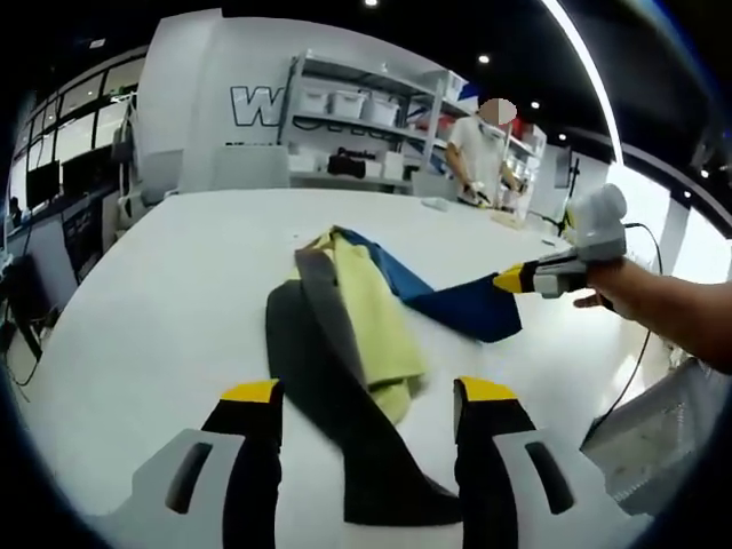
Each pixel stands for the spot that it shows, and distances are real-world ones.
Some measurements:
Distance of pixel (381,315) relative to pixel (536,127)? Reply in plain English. The Euclidean distance from pixel (536,127) to pixel (381,315) measures 569.2 centimetres.
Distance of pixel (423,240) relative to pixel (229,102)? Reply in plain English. The Euclidean distance from pixel (229,102) to pixel (423,240) measures 248.9 centimetres.
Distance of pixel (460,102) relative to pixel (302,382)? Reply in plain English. The Euclidean distance from pixel (302,382) to pixel (460,102) measures 402.5 centimetres.
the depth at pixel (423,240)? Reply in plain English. Pixel (423,240) is at a depth of 62.1 centimetres.
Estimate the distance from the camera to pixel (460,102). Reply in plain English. Along the camera's viewing axis, pixel (460,102) is 283.0 centimetres out.
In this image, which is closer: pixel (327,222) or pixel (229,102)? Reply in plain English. In the comparison between pixel (327,222) and pixel (229,102), the closer to the camera is pixel (327,222).
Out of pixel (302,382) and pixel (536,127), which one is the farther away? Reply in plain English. Of pixel (302,382) and pixel (536,127), the one with the larger depth is pixel (536,127).
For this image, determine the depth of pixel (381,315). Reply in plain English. The z-distance from the camera to pixel (381,315) is 26.7 centimetres.
